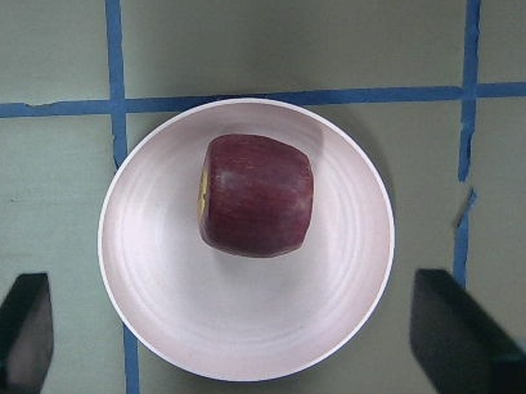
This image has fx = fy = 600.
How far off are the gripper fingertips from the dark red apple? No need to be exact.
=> 19 centimetres.
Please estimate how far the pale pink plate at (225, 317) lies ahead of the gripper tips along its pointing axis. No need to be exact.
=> 25 centimetres.
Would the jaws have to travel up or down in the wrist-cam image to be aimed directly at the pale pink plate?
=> Down.
